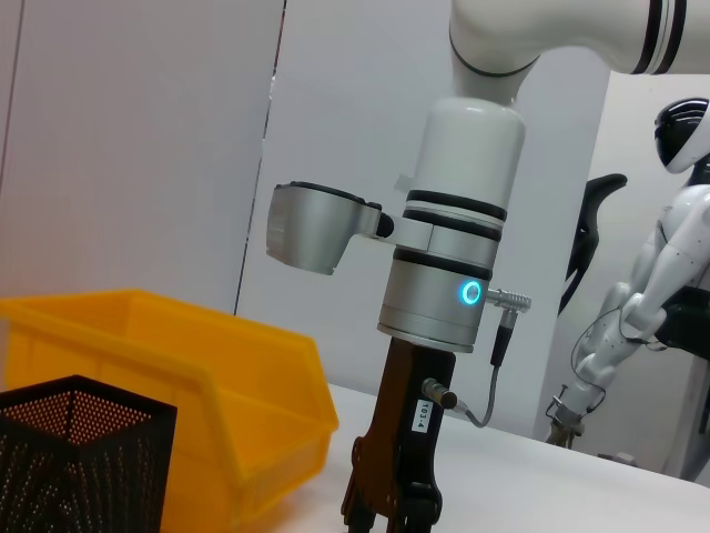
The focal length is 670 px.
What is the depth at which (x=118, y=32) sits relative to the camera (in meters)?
0.583

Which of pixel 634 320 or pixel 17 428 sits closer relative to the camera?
pixel 17 428

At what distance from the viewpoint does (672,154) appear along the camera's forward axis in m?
2.058

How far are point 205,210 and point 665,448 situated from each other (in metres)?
2.191

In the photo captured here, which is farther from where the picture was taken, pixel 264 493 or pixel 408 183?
pixel 408 183

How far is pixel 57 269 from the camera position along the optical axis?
1.863ft

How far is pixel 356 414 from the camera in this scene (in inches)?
29.20

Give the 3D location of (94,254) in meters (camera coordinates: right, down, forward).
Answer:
(-0.226, -0.013, 0.609)

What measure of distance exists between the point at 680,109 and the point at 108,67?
1.938m

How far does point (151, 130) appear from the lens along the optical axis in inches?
25.65

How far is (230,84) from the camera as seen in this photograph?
77.2 centimetres

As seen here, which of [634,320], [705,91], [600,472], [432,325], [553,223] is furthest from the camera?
[705,91]

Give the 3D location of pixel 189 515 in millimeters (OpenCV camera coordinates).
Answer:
(-98, 152, 420)

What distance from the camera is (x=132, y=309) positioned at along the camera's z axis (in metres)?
0.585

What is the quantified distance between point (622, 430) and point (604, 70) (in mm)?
1989

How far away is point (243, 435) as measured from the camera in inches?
20.85

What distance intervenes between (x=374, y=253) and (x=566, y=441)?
1491 mm

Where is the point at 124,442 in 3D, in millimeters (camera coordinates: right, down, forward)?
(-104, 81, 319)

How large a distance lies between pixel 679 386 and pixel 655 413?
12.6 centimetres

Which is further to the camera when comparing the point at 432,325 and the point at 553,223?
the point at 553,223

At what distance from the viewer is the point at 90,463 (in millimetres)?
299

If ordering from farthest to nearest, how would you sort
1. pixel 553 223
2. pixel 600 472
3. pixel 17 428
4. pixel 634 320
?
pixel 634 320
pixel 553 223
pixel 600 472
pixel 17 428

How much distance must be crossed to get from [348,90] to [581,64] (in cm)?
27.2
